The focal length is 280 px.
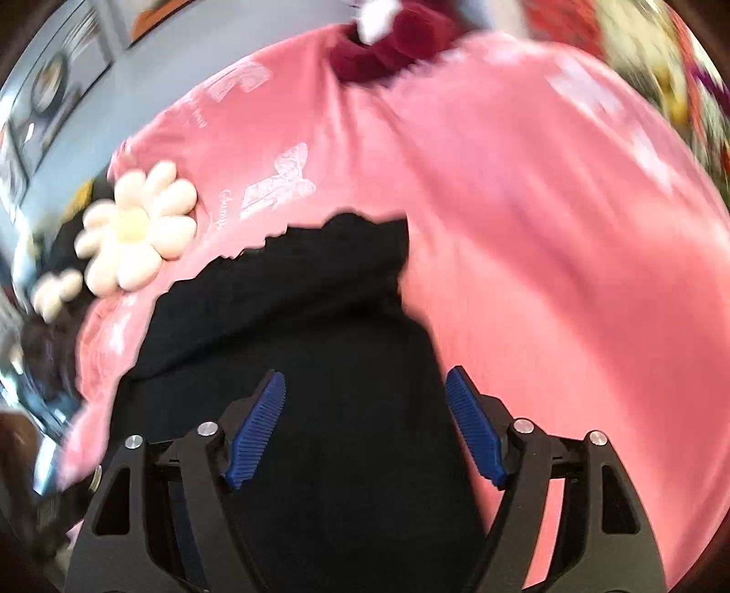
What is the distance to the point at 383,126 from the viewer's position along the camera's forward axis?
1.709ft

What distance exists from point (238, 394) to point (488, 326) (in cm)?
19.9

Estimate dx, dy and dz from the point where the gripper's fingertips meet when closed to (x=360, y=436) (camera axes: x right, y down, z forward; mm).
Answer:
(-4, 41, 15)

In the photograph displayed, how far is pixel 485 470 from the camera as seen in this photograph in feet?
0.200

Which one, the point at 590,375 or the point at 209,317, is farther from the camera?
the point at 209,317

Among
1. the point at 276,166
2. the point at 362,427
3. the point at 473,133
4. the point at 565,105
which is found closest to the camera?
the point at 362,427

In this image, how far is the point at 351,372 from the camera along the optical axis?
6.96 inches

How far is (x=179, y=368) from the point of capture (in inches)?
9.09

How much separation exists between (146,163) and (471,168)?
1.127 metres

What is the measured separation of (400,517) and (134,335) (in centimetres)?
57.9

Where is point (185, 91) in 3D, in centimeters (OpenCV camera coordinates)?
(-69.2, -79.5, 69.2)

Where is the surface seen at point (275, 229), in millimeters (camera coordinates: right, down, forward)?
(-153, -115, 450)

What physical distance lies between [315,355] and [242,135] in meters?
0.818

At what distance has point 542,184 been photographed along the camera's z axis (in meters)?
0.242

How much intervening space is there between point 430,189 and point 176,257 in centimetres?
72.0

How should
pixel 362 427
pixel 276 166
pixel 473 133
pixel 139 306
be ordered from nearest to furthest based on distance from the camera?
pixel 362 427 → pixel 473 133 → pixel 139 306 → pixel 276 166

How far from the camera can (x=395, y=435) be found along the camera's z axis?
13.9cm

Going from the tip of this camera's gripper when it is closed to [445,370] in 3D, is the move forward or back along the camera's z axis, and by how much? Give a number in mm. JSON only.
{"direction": "forward", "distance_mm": 60}

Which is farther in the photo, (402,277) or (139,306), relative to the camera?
(139,306)

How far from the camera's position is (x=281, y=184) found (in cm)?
62.5

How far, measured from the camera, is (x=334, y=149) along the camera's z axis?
599 mm

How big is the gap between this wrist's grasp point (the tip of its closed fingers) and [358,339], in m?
0.067

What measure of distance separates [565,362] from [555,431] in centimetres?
5.4

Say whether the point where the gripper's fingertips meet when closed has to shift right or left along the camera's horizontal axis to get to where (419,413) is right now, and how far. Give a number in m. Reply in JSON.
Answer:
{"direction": "right", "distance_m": 0.028}

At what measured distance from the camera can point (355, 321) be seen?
0.209 m

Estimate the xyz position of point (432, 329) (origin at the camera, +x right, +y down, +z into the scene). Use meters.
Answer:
(0.052, 0.025, 0.218)

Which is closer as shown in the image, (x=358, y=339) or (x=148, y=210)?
(x=358, y=339)
